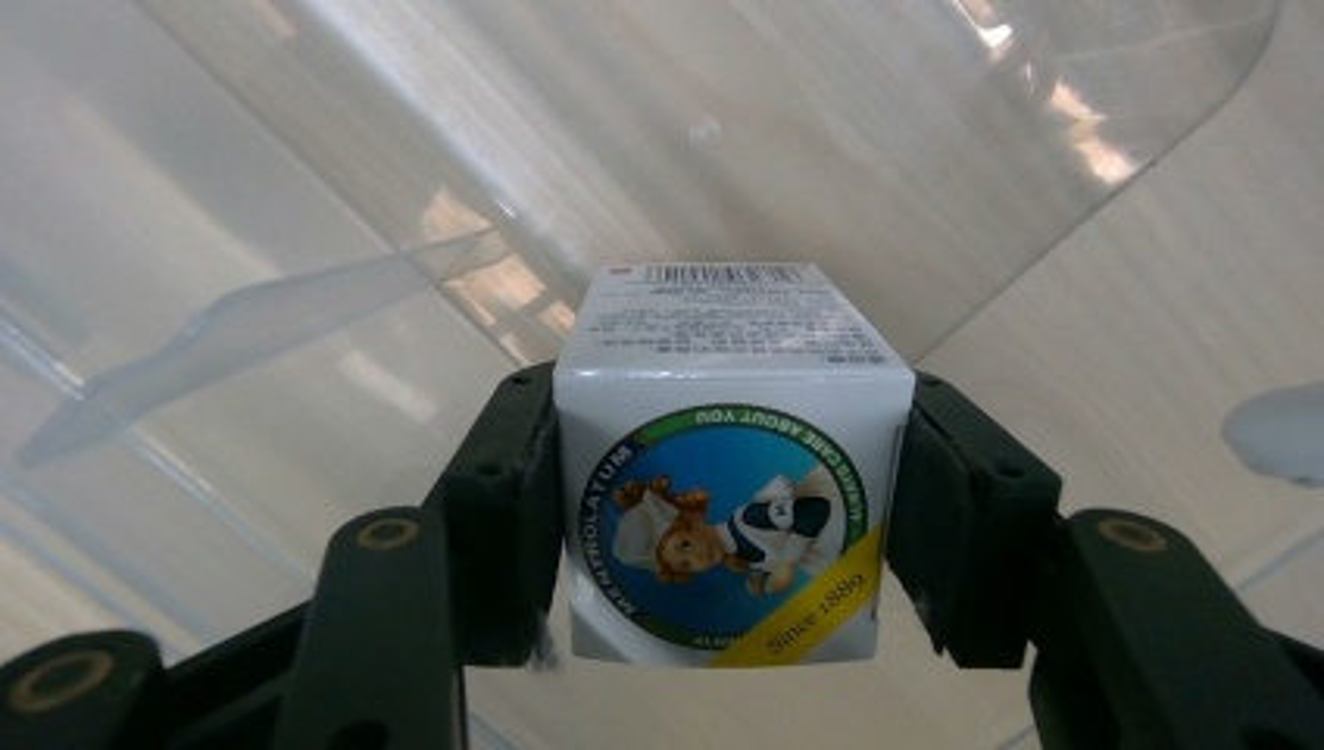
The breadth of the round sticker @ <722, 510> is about 3.3 cm.
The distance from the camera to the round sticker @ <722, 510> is 7.9 cm.
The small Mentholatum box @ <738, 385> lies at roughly 7.5 cm from the camera.
